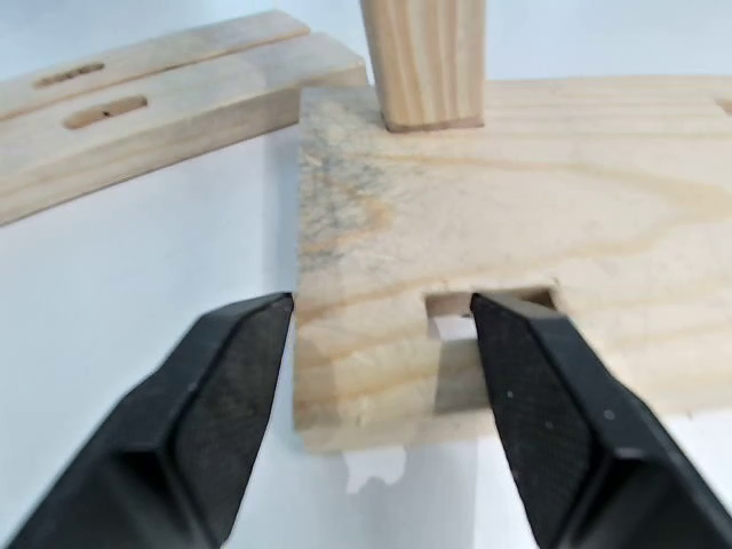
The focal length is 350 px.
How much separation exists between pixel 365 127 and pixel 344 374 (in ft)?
0.347

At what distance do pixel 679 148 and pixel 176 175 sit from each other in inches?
8.06

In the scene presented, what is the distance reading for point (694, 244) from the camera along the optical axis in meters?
0.108

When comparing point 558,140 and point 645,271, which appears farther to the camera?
point 558,140

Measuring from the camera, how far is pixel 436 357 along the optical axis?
0.314 feet

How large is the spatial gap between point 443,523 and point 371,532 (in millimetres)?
18

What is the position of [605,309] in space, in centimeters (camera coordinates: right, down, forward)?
(6.6, 0.5, 9.8)

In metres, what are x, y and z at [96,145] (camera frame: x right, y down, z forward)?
(-0.112, -0.059, 0.141)

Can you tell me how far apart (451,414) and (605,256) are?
0.069 m

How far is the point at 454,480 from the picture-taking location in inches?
3.65

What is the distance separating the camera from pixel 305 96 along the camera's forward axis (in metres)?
0.160

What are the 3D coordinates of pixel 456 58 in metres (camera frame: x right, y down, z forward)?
(0.030, -0.083, 0.124)

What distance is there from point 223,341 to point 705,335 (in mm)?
121

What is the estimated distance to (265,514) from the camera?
0.088 metres

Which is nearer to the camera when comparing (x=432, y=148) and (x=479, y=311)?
(x=479, y=311)

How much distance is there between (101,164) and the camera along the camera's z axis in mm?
147

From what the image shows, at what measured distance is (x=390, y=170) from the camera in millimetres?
132

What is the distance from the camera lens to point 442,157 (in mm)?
135

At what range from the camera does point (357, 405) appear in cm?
9.0

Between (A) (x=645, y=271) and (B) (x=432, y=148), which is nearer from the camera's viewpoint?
(A) (x=645, y=271)
